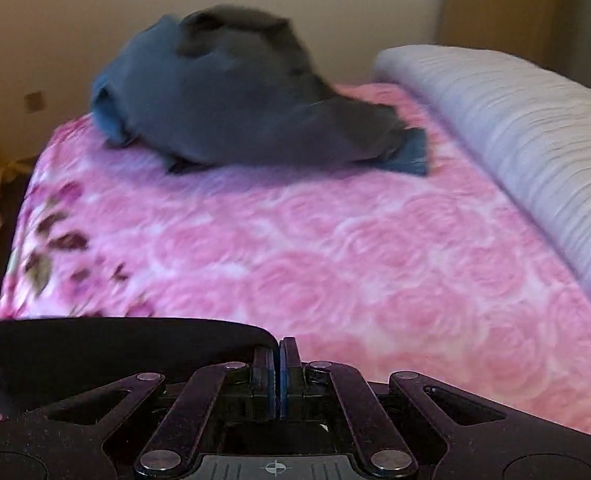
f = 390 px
**Question:** Which is at a greater distance from the camera, the surface at 403,185 or the surface at 21,255? Tell me briefly.
**Answer:** Looks like the surface at 403,185.

**Question:** Is the distance from the camera to the white ribbed bolster at 566,162 greater than the distance to the surface at 510,337?
**Answer:** yes

**Question:** I'd like to know which is nearer the camera: the surface at 343,405 or the surface at 244,267. Tell me briefly.
**Answer:** The surface at 343,405 is closest.

**Question:** How far off is the surface at 179,0 from whoever took this picture, in inches? No need to be exact. Tell me briefly.
**Answer:** About 53 in from the camera.

**Question:** Kindly provide the distance between the surface at 501,141 and the white ribbed bolster at 566,162. Measure in inches. No need to be exact. Tell me briefly.
**Answer:** 5 in or so.

**Question:** Let me know the depth of the surface at 501,141. Measure in inches. No need to be exact. Tell me briefly.
**Answer:** It's roughly 22 in from the lens.

